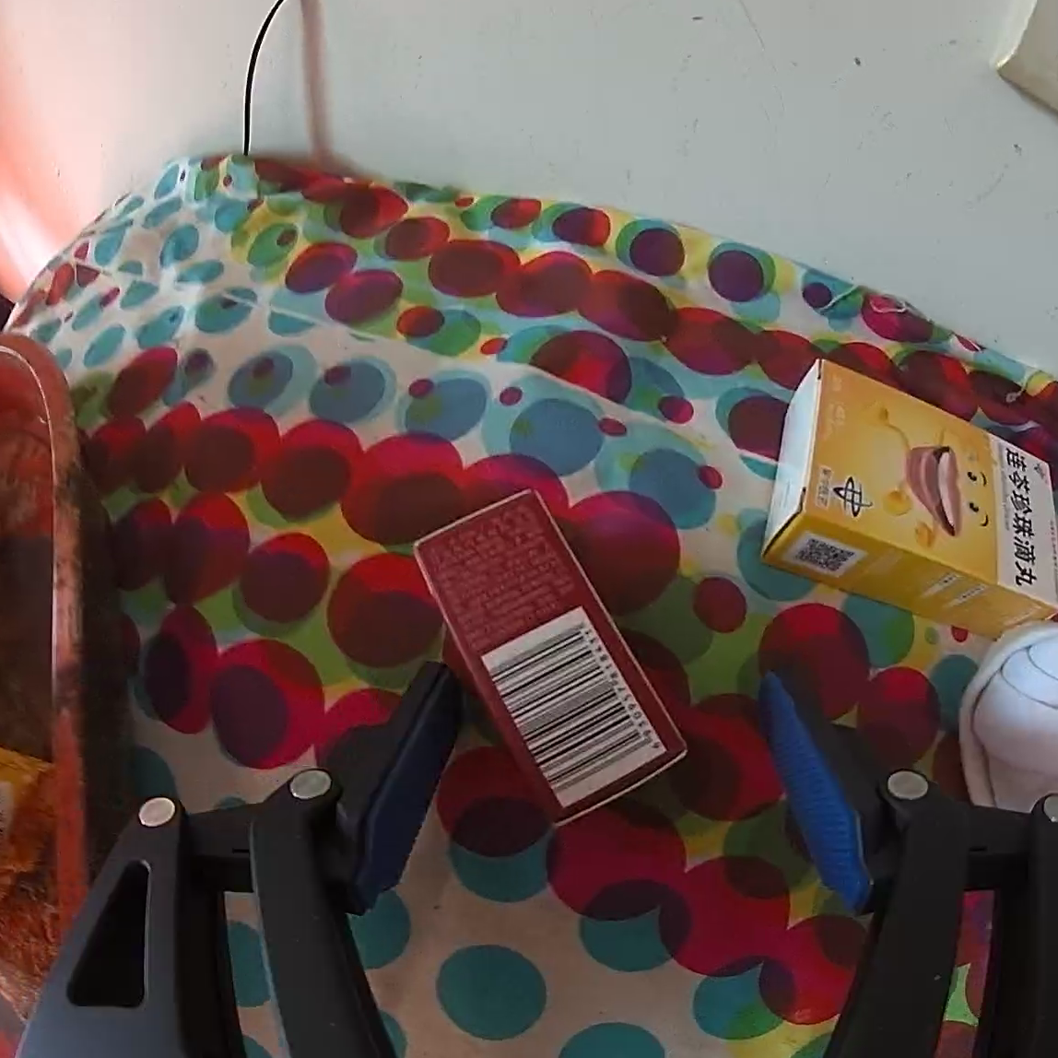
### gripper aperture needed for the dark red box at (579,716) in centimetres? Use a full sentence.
A grasp on the dark red box at (579,716) requires a jaw opening of about 2.9 cm.

